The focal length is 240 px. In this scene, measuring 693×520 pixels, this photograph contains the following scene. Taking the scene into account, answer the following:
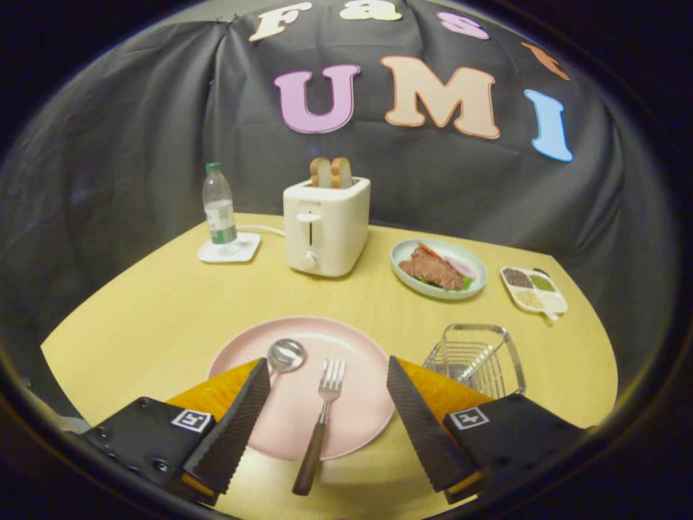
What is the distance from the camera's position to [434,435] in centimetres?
5.9

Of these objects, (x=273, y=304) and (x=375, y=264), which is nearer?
(x=273, y=304)

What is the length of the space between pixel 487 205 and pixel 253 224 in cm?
72.2

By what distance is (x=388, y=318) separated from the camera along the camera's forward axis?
36.0cm

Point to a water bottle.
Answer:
(219,209)

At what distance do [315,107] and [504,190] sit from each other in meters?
0.634

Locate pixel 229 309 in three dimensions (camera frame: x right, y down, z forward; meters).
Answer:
(-0.199, 0.096, 0.360)

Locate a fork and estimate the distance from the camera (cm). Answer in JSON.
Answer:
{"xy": [321, 415], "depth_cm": 20.4}

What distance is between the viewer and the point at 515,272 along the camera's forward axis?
447 millimetres

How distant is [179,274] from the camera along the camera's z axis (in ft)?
1.429

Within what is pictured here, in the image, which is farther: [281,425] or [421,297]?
[421,297]

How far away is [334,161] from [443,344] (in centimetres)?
39.9

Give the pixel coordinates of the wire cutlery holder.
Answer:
[477,354]

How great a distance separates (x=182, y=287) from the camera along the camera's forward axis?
0.399 metres

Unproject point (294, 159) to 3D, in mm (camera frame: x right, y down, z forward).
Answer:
(-165, -375, 694)

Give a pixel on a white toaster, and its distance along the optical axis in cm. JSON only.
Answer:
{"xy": [325, 224], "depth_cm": 38.3}

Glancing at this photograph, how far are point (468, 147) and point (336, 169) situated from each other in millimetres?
424

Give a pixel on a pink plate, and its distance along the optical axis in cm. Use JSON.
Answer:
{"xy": [350, 339], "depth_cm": 30.0}

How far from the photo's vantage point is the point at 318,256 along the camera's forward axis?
1.377 feet

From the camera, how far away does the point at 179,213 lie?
0.786 metres

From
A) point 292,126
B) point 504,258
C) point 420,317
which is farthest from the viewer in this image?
point 292,126

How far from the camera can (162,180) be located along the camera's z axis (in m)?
0.656

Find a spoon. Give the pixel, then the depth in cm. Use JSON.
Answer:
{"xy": [286, 354], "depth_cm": 26.9}
